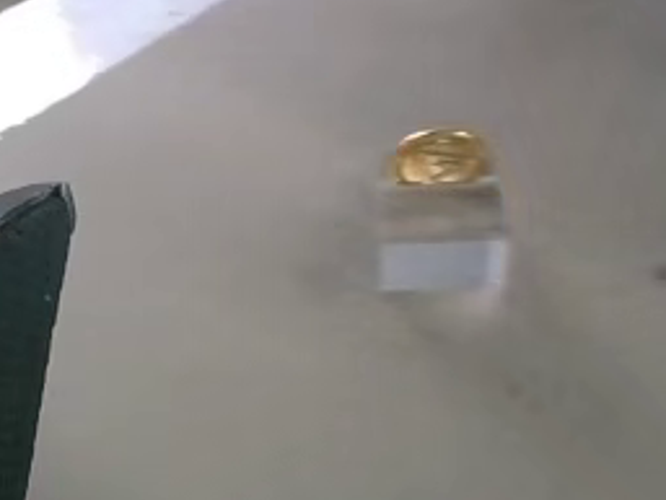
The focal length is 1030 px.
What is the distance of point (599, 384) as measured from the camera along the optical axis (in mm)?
213

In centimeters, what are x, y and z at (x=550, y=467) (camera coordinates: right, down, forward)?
(4.1, 4.1, 19.8)

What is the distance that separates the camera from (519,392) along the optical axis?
21.2cm

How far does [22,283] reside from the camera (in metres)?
0.087

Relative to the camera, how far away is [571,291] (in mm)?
233

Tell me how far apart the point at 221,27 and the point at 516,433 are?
16.4cm

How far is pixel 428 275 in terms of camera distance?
231mm

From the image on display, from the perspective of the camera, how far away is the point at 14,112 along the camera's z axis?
27.8 centimetres

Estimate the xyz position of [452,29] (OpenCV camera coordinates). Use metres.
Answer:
(0.036, -0.068, 0.308)

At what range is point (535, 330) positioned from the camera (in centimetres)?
22.4

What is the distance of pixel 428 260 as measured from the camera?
23.0 centimetres

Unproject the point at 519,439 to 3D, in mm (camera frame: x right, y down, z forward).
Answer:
(36, 37, 204)

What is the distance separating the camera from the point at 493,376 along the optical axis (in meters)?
0.215

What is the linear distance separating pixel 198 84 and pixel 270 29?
0.034m
